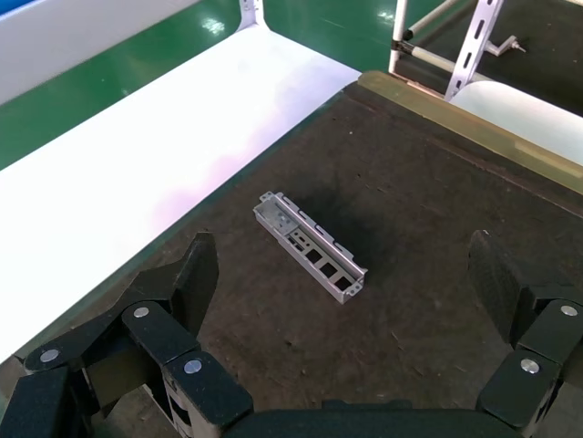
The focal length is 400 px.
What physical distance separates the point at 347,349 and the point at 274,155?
0.787 feet

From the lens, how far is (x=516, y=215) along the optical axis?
39.3 cm

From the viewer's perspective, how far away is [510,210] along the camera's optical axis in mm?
397

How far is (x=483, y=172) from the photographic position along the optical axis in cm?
42.9

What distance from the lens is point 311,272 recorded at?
0.368 metres

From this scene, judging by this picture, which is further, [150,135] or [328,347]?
[150,135]

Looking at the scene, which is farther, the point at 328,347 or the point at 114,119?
the point at 114,119

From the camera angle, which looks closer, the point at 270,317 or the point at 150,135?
the point at 270,317

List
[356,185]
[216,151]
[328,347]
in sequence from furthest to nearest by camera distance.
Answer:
1. [216,151]
2. [356,185]
3. [328,347]

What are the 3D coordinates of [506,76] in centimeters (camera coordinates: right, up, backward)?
(65.7, 43.6, -116.3)

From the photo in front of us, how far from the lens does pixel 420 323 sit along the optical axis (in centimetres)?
33.5

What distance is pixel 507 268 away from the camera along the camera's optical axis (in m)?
0.122

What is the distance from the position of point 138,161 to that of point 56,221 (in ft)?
0.419

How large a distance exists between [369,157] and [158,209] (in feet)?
0.901

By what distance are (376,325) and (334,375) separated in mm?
56

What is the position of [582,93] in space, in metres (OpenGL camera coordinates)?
(0.861, 0.372, -1.110)

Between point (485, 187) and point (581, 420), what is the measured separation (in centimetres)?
23.1

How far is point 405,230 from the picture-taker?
1.295ft

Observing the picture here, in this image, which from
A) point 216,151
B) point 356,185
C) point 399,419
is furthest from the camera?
point 216,151

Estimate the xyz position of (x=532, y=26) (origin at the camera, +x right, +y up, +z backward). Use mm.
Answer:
(820, 654, -1292)

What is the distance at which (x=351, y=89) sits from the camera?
0.520 m

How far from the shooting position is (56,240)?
0.499 meters

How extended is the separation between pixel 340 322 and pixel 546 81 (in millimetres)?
1193
